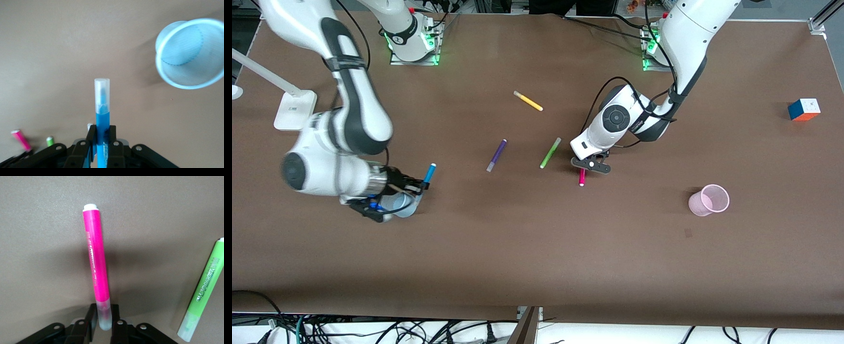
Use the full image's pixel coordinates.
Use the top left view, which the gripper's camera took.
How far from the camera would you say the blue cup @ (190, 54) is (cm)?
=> 25.1 cm
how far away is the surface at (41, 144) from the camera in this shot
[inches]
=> 19.8 in
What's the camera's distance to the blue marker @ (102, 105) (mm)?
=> 138 mm
